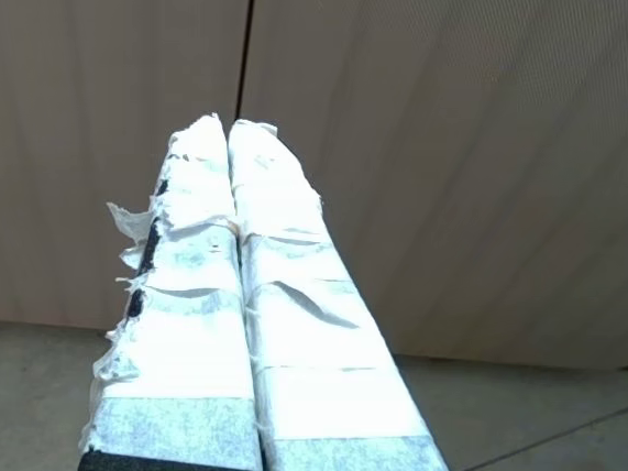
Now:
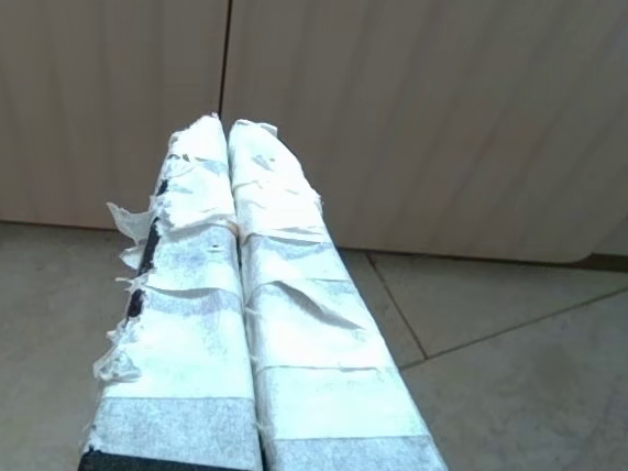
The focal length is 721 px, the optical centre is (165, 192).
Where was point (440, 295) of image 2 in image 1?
[465, 400]
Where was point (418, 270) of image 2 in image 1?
[440, 370]
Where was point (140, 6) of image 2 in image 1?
[132, 129]
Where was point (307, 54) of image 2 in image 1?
[325, 179]
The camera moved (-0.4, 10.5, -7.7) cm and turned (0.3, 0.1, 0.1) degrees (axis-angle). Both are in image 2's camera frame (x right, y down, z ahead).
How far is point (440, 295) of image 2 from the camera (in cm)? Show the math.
In image 1: (465, 400)
Lens distortion: small
Corrected for the turn = (465, 400) rotated by (-0.3, -0.1, -0.1) degrees = (464, 403)
Shift in y = 403 - 295 = 108 px
Pixels from centre = 403 - 192 = 211 px
Depth = (focal length × move down - pixels from centre × move ahead) / shift = (721 × 10.5 - 211 × (-7.7)) / 108 = (7570.5 - (-1624.7)) / 108 = 9195.2 / 108 = 85.1 cm
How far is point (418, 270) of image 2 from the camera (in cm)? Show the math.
In image 1: (440, 370)
Lens distortion: small
Corrected for the turn = (440, 370) rotated by (-0.3, -0.1, -0.1) degrees = (439, 373)
Shift in y = 373 - 270 = 103 px
Pixels from centre = 373 - 192 = 181 px
Depth = (focal length × move down - pixels from centre × move ahead) / shift = (721 × 10.5 - 181 × (-7.7)) / 103 = (7570.5 - (-1393.7)) / 103 = 8964.2 / 103 = 87.0 cm
